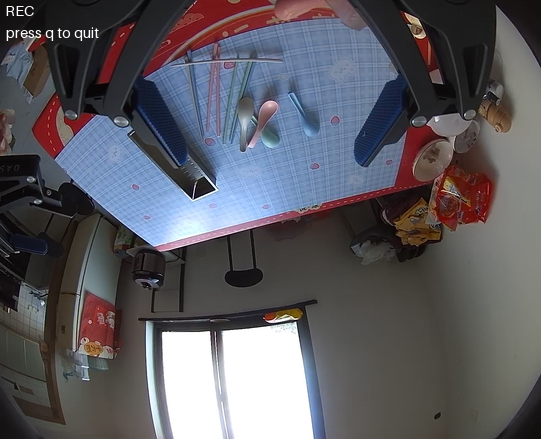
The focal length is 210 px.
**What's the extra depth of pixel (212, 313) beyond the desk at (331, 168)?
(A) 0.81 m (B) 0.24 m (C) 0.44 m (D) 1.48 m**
(A) 0.81 m

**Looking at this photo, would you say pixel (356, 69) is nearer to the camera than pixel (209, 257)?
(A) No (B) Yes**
(B) Yes

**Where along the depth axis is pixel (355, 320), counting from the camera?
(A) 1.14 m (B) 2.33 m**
(A) 1.14 m

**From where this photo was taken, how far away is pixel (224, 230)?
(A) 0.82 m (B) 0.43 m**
(A) 0.82 m

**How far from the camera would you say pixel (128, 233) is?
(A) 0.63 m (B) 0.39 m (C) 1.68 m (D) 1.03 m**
(C) 1.68 m

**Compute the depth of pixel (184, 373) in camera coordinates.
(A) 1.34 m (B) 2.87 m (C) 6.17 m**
(A) 1.34 m

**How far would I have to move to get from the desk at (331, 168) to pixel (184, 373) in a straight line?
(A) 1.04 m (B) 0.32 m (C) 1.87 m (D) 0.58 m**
(C) 1.87 m

